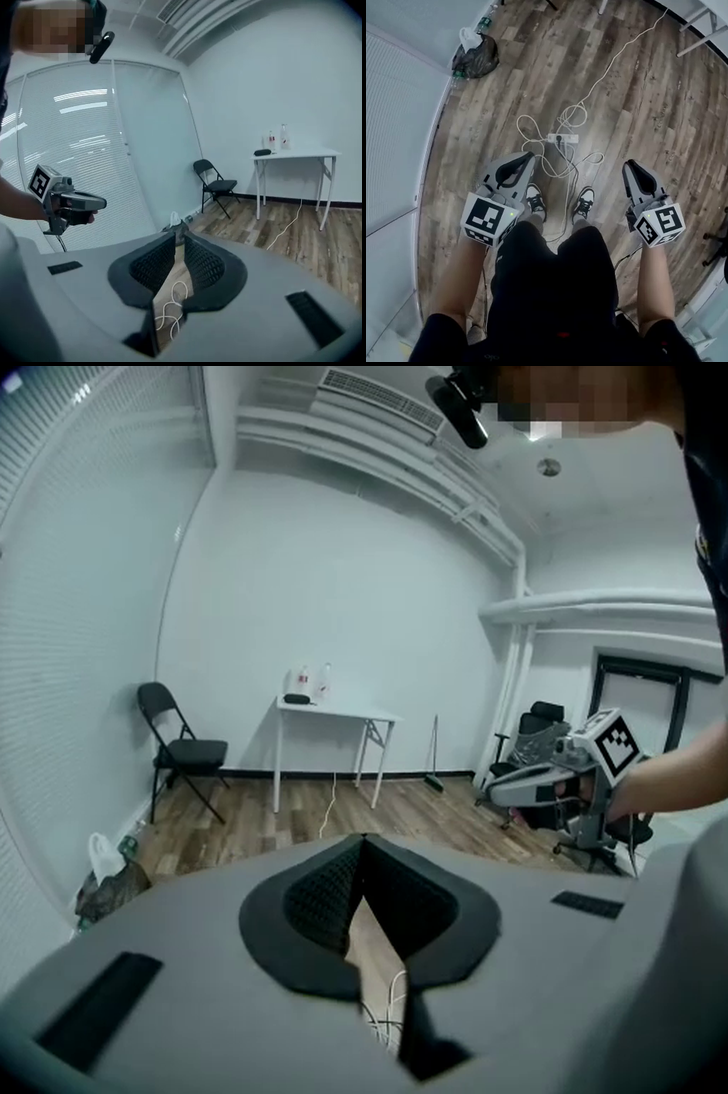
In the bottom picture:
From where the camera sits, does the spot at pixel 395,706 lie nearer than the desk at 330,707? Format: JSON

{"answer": false}

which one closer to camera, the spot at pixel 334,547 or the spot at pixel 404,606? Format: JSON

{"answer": "spot at pixel 334,547"}

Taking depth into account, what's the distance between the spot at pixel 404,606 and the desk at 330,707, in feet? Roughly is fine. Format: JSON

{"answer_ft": 4}

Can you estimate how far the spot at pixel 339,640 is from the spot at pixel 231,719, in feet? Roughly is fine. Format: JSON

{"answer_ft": 4}

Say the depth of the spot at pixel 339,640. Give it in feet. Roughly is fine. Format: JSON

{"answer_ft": 6}

